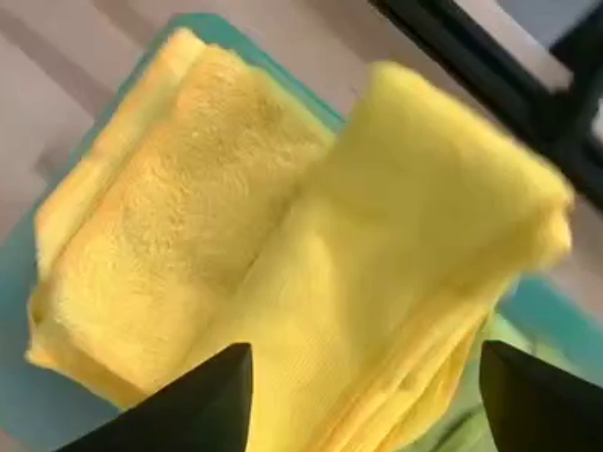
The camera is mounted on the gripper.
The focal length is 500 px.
<question>How much do the fingers need to go left or right to get in line with the towel at (156,220) in cm? Reply in plain English.</question>
<answer>From here, 7.9 centimetres to the left.</answer>
<question>What distance is the teal tray at (36,405) from the robot's fingertips in cm? Reply in plain English.</question>
<answer>About 23.6 centimetres.</answer>
<question>how far ahead of the gripper tips is the towel at (156,220) along its axis
Use cm. Reply in plain English.</question>
<answer>I'd say 10.5 centimetres.</answer>
<question>In the tool frame, what's the up-or-down component of the offset to the towel at (156,220) from the tool axis in cm? Reply in plain English.</question>
<answer>That's 0.7 centimetres up, gripper frame.</answer>
